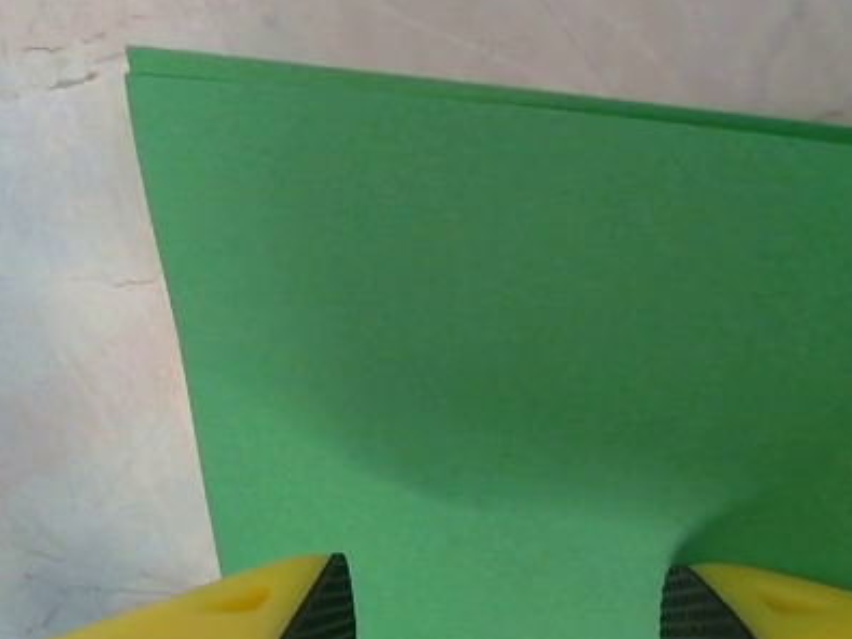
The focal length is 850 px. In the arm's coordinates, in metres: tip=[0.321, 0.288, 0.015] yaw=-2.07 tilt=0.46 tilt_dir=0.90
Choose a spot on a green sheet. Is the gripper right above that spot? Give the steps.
Green sheet: at (523, 344)
Spot straight below the gripper: (541, 563)
Gap right in the picture ≈ -0.001 m
Gap up in the picture ≈ 0.028 m
Picture right, in the arm's axes = (cos(yaw), sin(yaw)) = (cos(-2.07), sin(-2.07)) = (-0.479, -0.878)
Picture up, in the arm's axes = (-sin(yaw), cos(yaw)) = (0.878, -0.479)
Move = gap right · picture right + gap up · picture up = -0.001 · (-0.479, -0.878) + 0.028 · (0.878, -0.479) = (0.025, -0.013) m
Goal = tip + move = (0.321, 0.288) + (0.025, -0.013) = (0.346, 0.275) m
Distance to move = √(0.025² + (-0.013)²) = 0.028 m
Lined up (within 0.02 m)? 0.028 ≥ 0.02, so no
